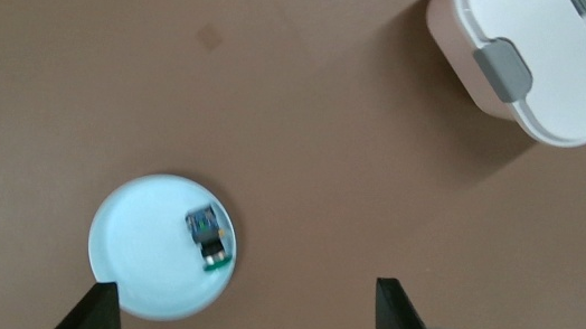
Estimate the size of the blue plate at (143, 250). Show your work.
Actual size ≈ 18.7 cm
Edges: (88, 247), (235, 247)
Size in pixels = 235 - 88 = 147 px
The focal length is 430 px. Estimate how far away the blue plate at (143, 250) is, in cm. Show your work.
Depth = focal length * actual size / size in pixels = 430 * 18.7 / 147 = 54.7 cm
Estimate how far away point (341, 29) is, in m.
0.573
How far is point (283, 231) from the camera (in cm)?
58.6
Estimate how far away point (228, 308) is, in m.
0.587
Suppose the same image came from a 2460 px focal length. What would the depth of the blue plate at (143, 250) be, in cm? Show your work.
Depth = focal length * actual size / size in pixels = 2460 * 18.7 / 147 = 312.9 cm
